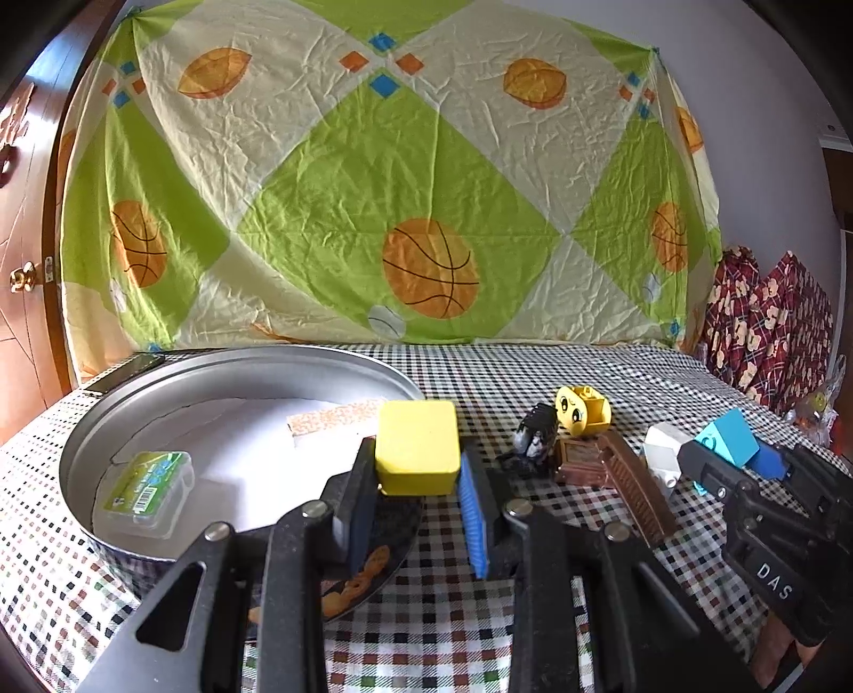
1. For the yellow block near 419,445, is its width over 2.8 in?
No
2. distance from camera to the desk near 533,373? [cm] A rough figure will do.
The depth is 45 cm.
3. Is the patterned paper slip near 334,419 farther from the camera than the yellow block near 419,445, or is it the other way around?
My answer is the patterned paper slip.
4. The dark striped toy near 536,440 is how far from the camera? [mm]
That's 212 mm.
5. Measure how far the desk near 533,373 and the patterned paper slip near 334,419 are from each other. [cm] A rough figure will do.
About 32 cm, straight-line.
